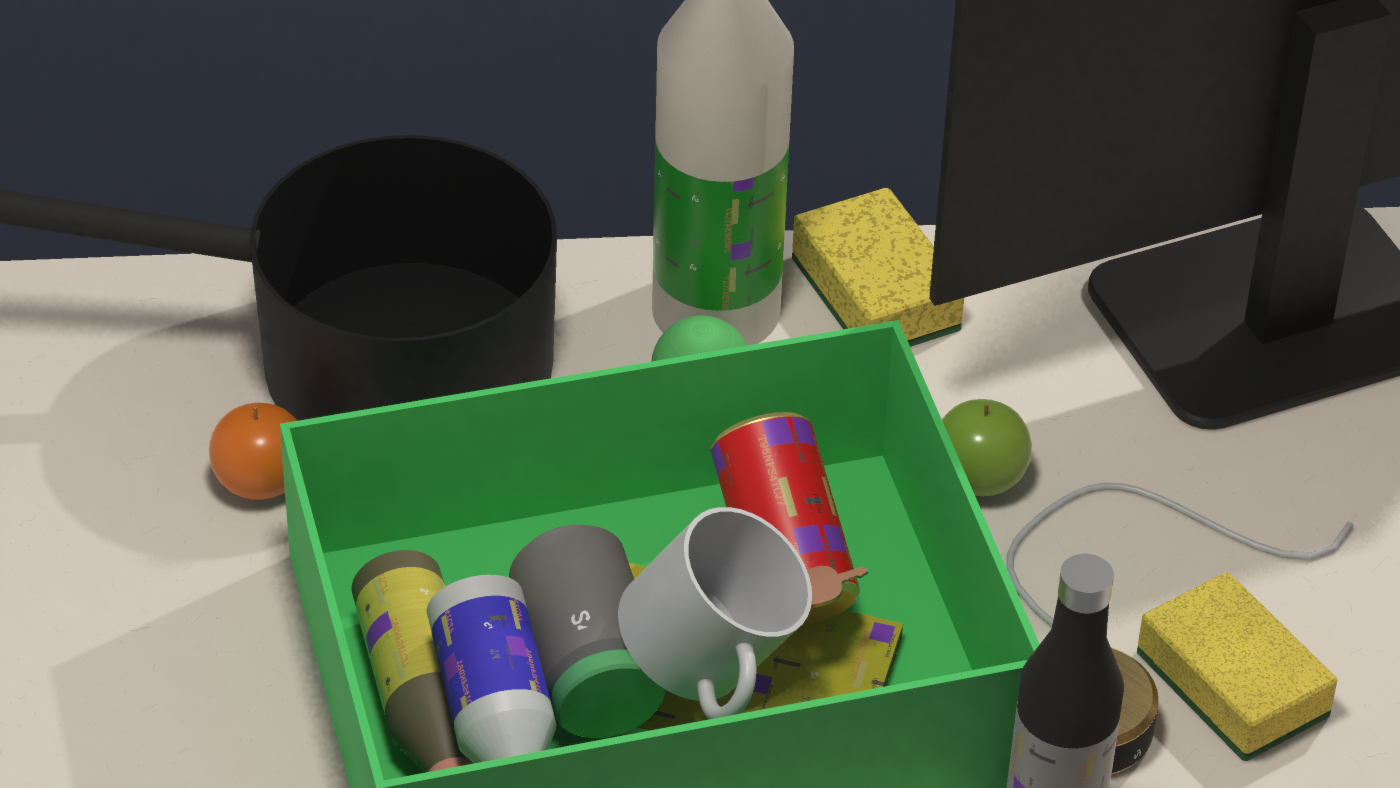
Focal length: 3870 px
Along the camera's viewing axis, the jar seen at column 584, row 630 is 232 cm out.
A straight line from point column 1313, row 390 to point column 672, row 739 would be 60 cm long.
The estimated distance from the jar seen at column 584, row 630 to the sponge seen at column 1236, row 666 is 41 cm.
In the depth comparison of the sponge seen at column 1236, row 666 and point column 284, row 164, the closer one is the sponge seen at column 1236, row 666.
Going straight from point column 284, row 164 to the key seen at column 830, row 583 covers 80 cm.
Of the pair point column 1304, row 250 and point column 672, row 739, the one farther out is point column 1304, row 250.
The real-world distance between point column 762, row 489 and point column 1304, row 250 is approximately 44 cm.
